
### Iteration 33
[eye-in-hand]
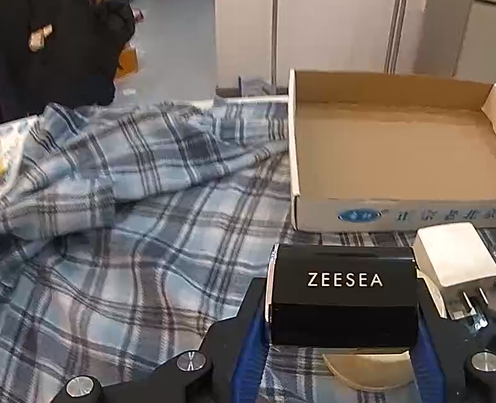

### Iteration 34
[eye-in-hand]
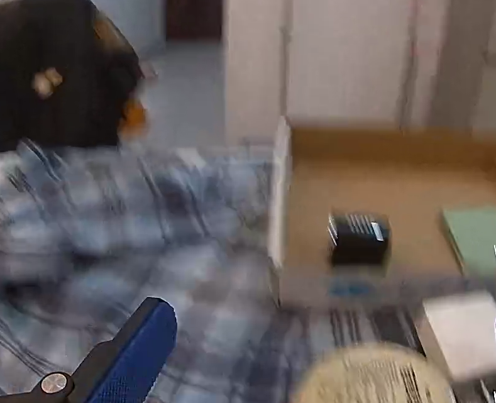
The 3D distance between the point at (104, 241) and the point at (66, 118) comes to 116.7 cm.
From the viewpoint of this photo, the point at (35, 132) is 127.6 cm away.
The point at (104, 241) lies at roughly 27.8 cm from the camera.
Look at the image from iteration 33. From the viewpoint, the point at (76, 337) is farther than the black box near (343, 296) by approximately 13.5 cm.

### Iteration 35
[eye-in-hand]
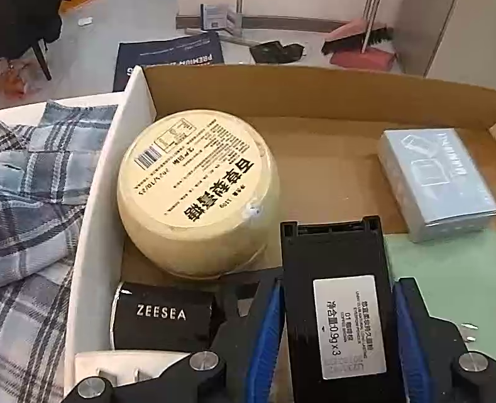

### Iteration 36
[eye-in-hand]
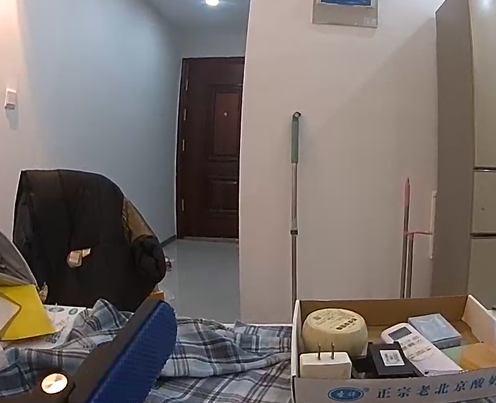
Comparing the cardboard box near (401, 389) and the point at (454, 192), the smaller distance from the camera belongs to the cardboard box near (401, 389).
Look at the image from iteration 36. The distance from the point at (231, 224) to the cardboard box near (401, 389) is 422.0 cm.
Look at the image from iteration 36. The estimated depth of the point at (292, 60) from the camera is 176.6 cm.
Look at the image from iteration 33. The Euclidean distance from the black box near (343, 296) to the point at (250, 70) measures 180.1 cm.
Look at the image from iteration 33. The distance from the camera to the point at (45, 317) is 24.2 cm.
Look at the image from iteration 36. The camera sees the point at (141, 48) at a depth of 340.0 cm.
